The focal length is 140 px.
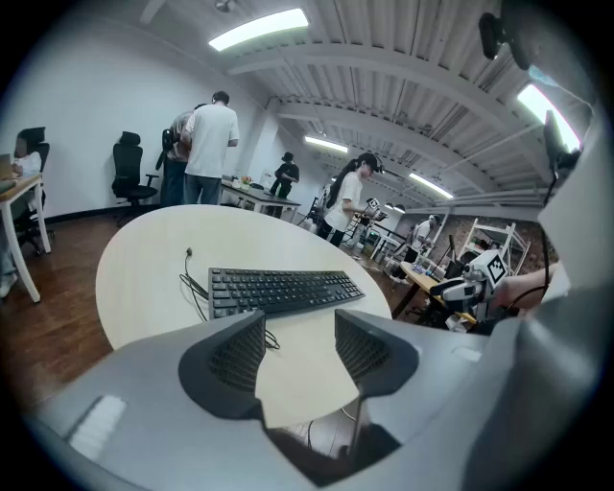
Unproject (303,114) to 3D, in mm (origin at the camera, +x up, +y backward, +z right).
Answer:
(2708, -2477, -36)

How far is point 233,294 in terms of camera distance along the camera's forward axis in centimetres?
22.7

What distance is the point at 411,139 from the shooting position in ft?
6.088

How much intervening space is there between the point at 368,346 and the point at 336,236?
52.64 inches

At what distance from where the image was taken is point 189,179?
112.6 cm

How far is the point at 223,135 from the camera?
1085 mm

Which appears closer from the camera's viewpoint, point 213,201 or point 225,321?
point 225,321

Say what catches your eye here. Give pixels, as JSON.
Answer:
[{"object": "keyboard", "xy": [284, 290]}]

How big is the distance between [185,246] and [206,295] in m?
0.196

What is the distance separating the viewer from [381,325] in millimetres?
73

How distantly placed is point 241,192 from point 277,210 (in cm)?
146.3

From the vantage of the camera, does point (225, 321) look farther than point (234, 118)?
No

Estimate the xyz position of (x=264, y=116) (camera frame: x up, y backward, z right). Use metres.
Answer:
(2.847, -2.596, -0.926)

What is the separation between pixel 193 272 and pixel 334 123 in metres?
3.270

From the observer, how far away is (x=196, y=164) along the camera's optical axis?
1.074 meters

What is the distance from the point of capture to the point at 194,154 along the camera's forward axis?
1034 millimetres

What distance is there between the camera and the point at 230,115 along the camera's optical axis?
40.42 inches

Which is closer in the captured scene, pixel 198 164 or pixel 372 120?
pixel 198 164
